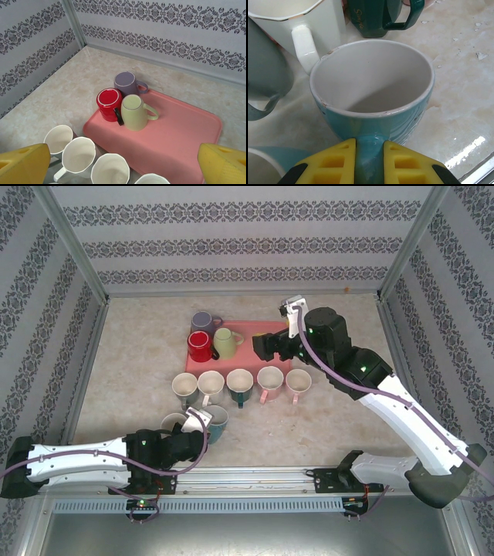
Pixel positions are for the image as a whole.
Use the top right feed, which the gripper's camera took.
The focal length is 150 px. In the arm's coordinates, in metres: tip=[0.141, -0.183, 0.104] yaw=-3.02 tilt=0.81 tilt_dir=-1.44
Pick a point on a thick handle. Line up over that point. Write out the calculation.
Thick handle: at (305, 44)
Where the gripper would land: (369, 148)
Gap right in the image ≈ -0.048 m
Gap up in the image ≈ 0.073 m
Image right, in the arm's axes = (cos(yaw), sin(yaw)) = (cos(-3.02), sin(-3.02)) = (-0.993, -0.121)
Image up, in the arm's axes = (-sin(yaw), cos(yaw)) = (0.121, -0.993)
Move = gap right × image right + gap up × image up = -0.048 × (-0.993, -0.121) + 0.073 × (0.121, -0.993) = (0.056, -0.067) m
Goal = tip + move = (0.141, -0.183) + (0.056, -0.067) = (0.197, -0.250) m
Distance to move = √(0.056² + (-0.067)²) = 0.087 m
Lined up already (within 0.02 m)? 0.087 ≥ 0.02, so no
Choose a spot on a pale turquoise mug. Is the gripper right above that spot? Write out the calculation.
Pale turquoise mug: at (371, 76)
Where the gripper would land: (369, 148)
Gap right in the image ≈ 0.001 m
Gap up in the image ≈ 0.065 m
Image right, in the arm's axes = (cos(yaw), sin(yaw)) = (cos(-3.02), sin(-3.02)) = (-0.993, -0.121)
Image up, in the arm's axes = (-sin(yaw), cos(yaw)) = (0.121, -0.993)
Move = gap right × image right + gap up × image up = 0.001 × (-0.993, -0.121) + 0.065 × (0.121, -0.993) = (0.007, -0.065) m
Goal = tip + move = (0.141, -0.183) + (0.007, -0.065) = (0.148, -0.248) m
Distance to move = √(0.007² + (-0.065)²) = 0.065 m
Lined up (within 0.02 m)? 0.065 ≥ 0.02, so no
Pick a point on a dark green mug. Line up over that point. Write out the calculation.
Dark green mug: at (378, 15)
Where the gripper would land: (369, 148)
Gap right in the image ≈ 0.010 m
Gap up in the image ≈ 0.147 m
Image right, in the arm's axes = (cos(yaw), sin(yaw)) = (cos(-3.02), sin(-3.02)) = (-0.993, -0.121)
Image up, in the arm's axes = (-sin(yaw), cos(yaw)) = (0.121, -0.993)
Move = gap right × image right + gap up × image up = 0.010 × (-0.993, -0.121) + 0.147 × (0.121, -0.993) = (0.008, -0.147) m
Goal = tip + move = (0.141, -0.183) + (0.008, -0.147) = (0.149, -0.330) m
Distance to move = √(0.008² + (-0.147)²) = 0.147 m
Lined up already (within 0.02 m)? 0.147 ≥ 0.02, so no
